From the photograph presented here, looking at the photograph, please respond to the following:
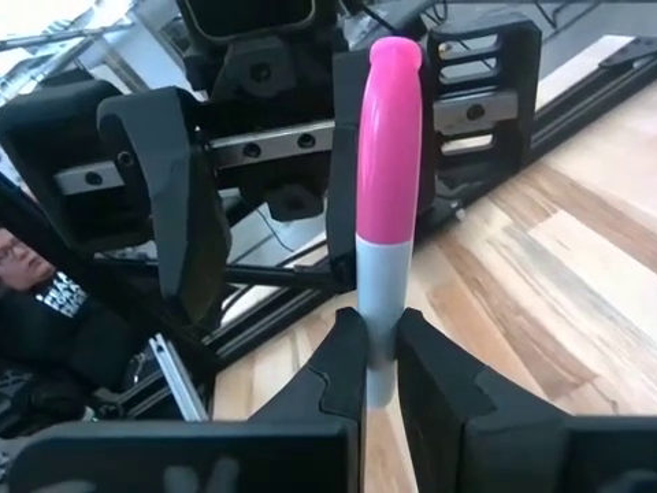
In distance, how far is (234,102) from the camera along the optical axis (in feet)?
0.53

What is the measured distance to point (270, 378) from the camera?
22.21 inches

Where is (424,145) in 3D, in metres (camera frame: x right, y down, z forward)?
(0.032, -0.034, 0.148)

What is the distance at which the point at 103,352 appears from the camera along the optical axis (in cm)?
121.9

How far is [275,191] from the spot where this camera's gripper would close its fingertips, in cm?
9.0

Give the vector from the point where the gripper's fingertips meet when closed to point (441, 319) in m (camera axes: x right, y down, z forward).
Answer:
(0.106, 0.058, 0.354)

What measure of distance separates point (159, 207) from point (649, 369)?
1.151 feet

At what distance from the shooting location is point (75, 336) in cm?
122.1

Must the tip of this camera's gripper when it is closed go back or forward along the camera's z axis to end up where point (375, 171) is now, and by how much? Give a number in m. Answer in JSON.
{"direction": "back", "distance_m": 0.027}

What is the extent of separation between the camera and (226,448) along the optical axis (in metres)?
0.04

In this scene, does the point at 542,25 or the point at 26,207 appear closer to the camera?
the point at 26,207

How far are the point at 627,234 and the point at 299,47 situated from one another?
38.1 cm

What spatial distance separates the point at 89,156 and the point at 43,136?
16mm

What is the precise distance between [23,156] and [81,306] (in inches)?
49.70

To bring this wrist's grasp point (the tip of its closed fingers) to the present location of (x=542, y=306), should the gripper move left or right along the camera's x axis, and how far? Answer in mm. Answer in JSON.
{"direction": "right", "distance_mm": 184}

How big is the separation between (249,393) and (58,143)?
0.46 metres

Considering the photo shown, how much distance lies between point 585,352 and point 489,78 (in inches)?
11.01

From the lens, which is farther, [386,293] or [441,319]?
[441,319]

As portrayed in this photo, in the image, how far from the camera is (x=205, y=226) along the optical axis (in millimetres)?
129

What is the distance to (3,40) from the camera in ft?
11.99

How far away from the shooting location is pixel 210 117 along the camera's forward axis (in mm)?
163

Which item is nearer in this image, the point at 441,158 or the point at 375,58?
the point at 375,58

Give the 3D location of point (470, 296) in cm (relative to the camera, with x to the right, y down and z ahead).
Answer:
(14.9, 5.2, 46.3)

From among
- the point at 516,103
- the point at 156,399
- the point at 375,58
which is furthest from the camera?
the point at 156,399

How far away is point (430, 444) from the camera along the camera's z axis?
2.88 inches

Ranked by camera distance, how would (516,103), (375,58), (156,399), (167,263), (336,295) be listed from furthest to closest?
(156,399) → (336,295) → (516,103) → (167,263) → (375,58)

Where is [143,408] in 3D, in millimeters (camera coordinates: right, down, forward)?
(-275, 241, 659)
